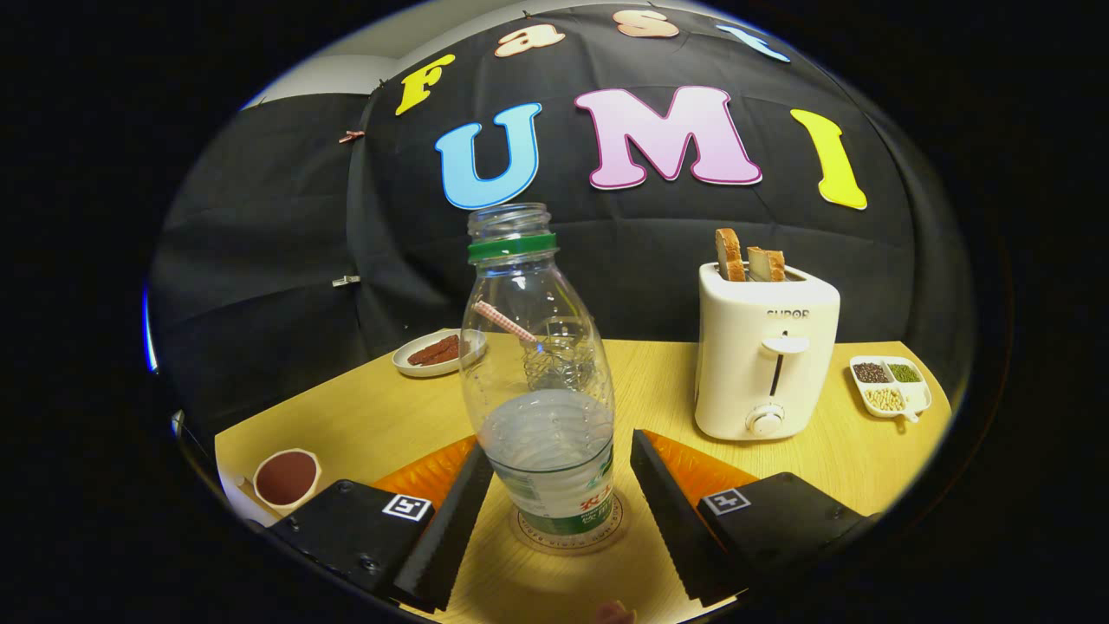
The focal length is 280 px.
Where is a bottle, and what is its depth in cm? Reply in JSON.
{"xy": [537, 382], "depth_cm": 9.1}
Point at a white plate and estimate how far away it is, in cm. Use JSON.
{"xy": [418, 371], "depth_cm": 44.2}
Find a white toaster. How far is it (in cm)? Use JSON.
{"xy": [768, 319], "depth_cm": 15.5}
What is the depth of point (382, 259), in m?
0.81
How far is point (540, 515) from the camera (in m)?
0.11
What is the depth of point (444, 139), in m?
0.58
